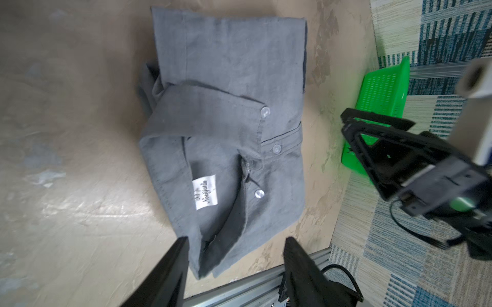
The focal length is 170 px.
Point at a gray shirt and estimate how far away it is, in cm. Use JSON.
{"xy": [228, 119], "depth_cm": 15.6}
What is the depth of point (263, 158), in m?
0.212
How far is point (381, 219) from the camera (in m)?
0.639
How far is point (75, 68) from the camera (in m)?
0.123
